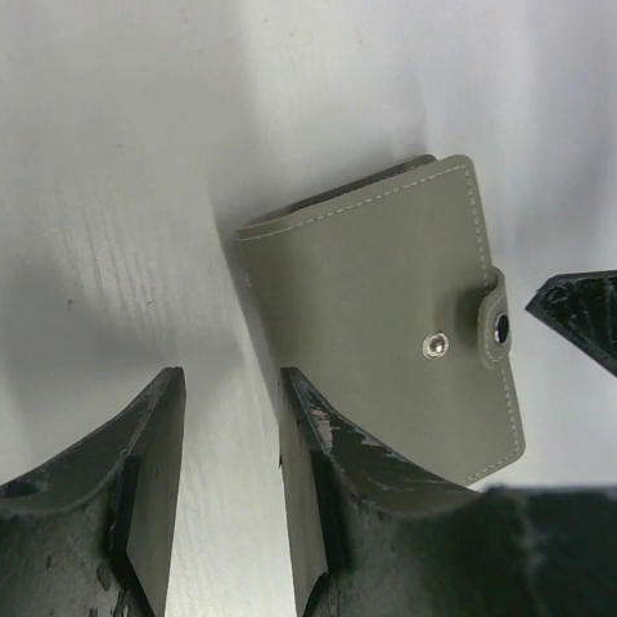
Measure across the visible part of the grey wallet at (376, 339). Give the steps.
True size ≈ 7.1 cm
Edge pixels: (279, 366), (505, 304)
Apparent size = √((505 - 279)² + (366 - 304)²) = 234 px
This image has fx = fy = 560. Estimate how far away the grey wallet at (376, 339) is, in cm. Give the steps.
Distance from the camera = focal length · true size / apparent size = 560 · 7.1 / 234 = 17.0 cm
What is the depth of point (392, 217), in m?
0.15
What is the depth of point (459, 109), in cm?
19.2
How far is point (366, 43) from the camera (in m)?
0.17
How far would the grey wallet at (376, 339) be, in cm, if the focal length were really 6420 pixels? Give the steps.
Distance from the camera = focal length · true size / apparent size = 6420 · 7.1 / 234 = 194.8 cm
